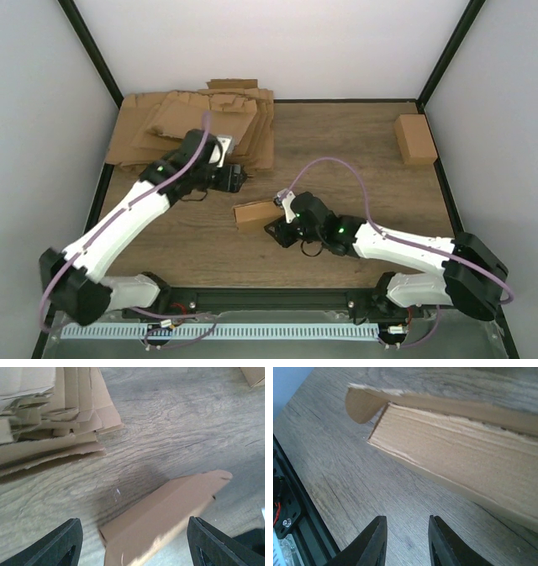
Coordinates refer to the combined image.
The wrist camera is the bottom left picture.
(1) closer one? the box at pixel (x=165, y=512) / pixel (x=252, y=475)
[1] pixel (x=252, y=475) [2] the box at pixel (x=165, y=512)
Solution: 2
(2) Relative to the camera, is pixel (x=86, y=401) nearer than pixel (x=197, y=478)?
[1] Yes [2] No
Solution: 2
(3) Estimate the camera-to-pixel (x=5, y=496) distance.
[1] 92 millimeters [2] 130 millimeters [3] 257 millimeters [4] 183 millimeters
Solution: 3
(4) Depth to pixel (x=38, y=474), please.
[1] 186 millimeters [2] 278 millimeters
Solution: 2
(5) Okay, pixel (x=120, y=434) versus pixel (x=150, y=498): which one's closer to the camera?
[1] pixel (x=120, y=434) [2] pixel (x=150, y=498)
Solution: 2
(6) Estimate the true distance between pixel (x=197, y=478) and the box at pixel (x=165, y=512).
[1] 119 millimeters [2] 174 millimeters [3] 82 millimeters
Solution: 3
